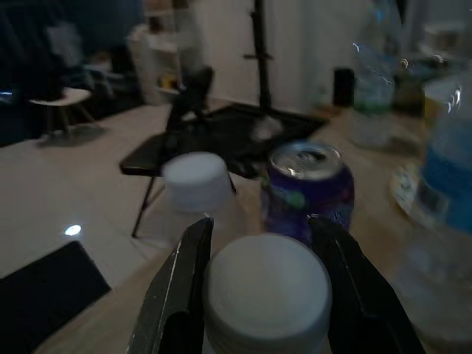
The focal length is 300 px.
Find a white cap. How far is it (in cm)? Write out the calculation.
Position in the image: (268, 299)
Opposite edges: (204, 293), (330, 293)
Size in the image = 330 − 204 = 126 px
Physical size ≈ 3.2 cm
Distance = focal length × physical size / size in the image = 300 × 3.2 / 126 = 7.6 cm
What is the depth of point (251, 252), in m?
0.086
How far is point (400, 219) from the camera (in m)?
0.291
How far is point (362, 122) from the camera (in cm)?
41.9
